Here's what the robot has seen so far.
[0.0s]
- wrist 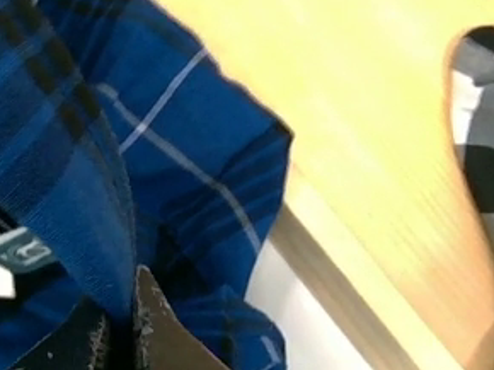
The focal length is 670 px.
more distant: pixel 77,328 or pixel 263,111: pixel 263,111
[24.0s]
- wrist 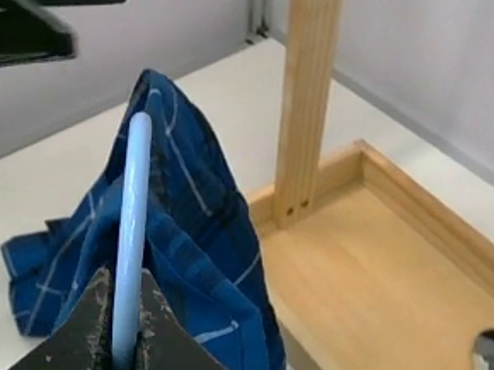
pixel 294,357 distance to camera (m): 0.66
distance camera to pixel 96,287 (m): 0.13
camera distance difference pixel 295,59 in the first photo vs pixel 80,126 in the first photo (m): 0.28
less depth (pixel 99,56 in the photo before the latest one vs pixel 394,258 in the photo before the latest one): pixel 99,56 in the photo before the latest one
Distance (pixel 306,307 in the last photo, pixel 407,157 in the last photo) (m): 0.28
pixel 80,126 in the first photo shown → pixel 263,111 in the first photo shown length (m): 0.18
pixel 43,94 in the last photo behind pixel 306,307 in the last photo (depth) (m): 0.23
